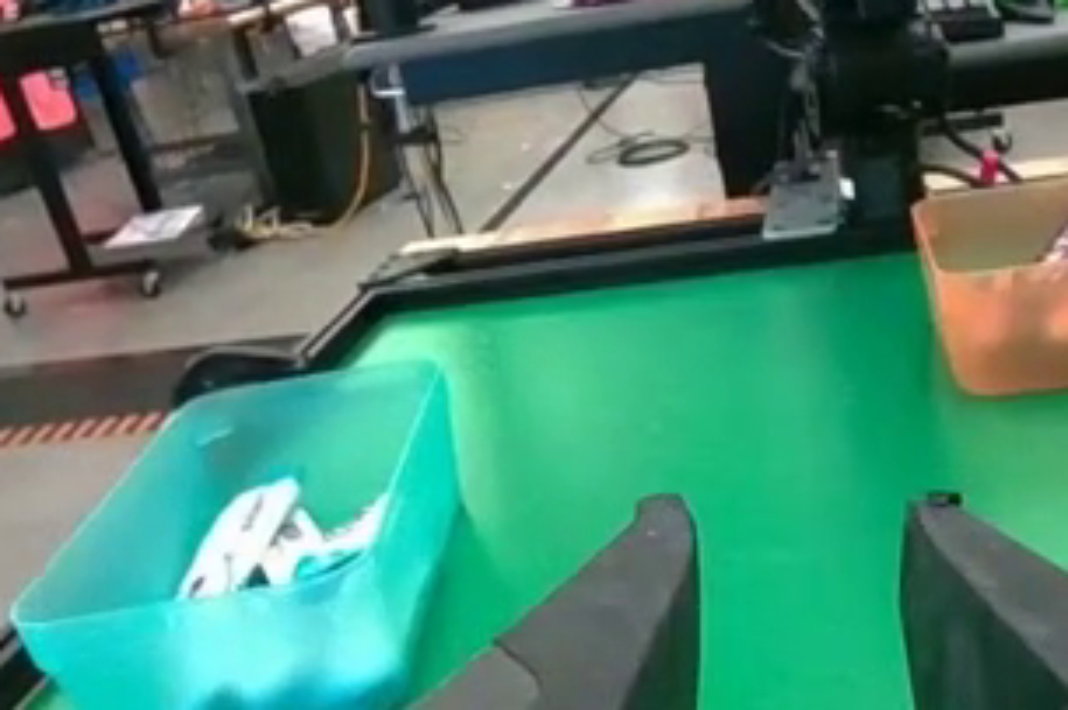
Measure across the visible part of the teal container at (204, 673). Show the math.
Physical size ~ 15.5 cm
Edge pixels: (16, 602), (448, 531)
Size in the image = sqrt((448 - 16)**2 + (602 - 531)**2) = 438 px
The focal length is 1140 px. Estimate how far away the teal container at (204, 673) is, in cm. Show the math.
Distance = focal length * physical size / size in the image = 1140 * 15.5 / 438 = 40.3 cm
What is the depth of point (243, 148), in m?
4.844
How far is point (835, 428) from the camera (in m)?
0.539
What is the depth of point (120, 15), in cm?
389.0
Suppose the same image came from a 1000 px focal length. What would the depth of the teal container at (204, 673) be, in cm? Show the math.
Distance = focal length * physical size / size in the image = 1000 * 15.5 / 438 = 35.4 cm
